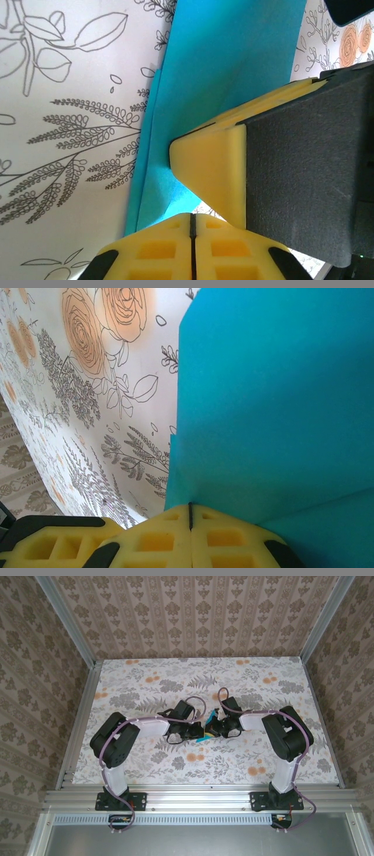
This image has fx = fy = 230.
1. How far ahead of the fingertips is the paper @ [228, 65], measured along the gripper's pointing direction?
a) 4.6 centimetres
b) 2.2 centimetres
a
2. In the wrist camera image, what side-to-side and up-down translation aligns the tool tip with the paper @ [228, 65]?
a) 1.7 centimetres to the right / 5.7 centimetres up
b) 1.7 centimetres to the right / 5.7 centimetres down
a
